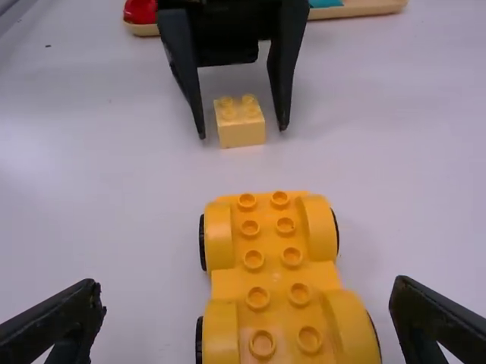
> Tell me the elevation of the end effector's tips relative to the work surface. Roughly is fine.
4 cm
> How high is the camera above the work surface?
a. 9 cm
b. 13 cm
b. 13 cm
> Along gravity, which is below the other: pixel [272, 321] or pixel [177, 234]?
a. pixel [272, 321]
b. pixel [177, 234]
b. pixel [177, 234]
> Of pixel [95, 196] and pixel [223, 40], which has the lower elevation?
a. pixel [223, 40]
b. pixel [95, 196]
b. pixel [95, 196]
